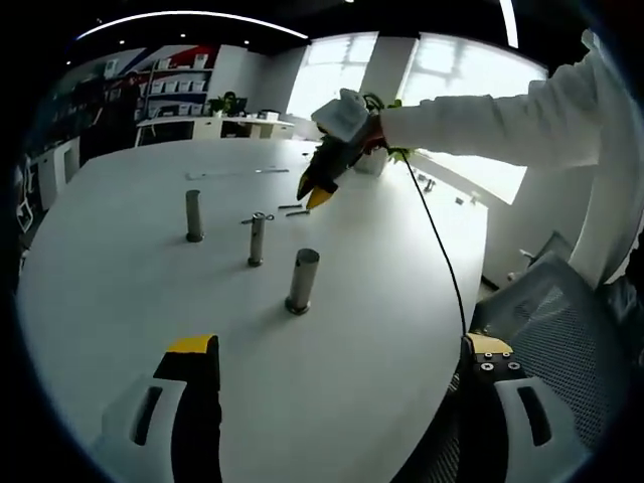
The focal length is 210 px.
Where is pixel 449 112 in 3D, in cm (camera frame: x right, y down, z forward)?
(15.5, -18.2, 21.8)

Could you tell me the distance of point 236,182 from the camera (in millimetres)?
425

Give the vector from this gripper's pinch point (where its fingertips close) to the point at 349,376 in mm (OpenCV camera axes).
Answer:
(9, 53, 42)

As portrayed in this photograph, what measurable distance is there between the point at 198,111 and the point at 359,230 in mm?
5217

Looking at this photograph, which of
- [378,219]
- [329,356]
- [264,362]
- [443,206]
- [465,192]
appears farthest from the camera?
[465,192]

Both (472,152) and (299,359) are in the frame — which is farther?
(472,152)

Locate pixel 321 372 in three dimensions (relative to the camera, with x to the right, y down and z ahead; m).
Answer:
(-0.011, 0.105, 0.155)

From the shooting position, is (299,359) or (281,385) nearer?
(281,385)

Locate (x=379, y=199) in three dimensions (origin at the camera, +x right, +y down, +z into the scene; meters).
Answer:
(0.126, -0.131, 0.586)

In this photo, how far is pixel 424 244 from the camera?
42.2 centimetres

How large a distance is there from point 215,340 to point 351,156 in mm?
303

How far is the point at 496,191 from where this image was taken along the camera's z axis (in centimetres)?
177.0

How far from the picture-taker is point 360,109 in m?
0.250

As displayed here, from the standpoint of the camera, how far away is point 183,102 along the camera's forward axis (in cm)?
294.6

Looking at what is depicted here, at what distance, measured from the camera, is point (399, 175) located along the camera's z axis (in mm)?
1102

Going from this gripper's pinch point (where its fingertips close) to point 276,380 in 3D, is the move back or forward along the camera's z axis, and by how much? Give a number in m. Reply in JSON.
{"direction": "forward", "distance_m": 0.022}

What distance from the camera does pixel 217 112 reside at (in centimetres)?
234.0

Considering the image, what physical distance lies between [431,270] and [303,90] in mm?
4245

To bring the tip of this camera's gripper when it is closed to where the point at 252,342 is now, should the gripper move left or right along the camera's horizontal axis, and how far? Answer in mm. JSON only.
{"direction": "left", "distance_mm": 74}

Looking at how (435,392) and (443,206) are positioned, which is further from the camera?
(443,206)

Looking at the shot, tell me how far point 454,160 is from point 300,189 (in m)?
2.330

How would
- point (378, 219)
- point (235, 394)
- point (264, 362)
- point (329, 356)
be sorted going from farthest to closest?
point (378, 219) > point (329, 356) > point (264, 362) > point (235, 394)

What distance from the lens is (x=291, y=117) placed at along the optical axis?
11.642 ft

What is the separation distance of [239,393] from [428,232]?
1.614 ft

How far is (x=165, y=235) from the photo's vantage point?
224 mm

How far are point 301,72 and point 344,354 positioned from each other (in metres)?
4.659

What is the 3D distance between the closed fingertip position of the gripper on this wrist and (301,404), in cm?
6.8
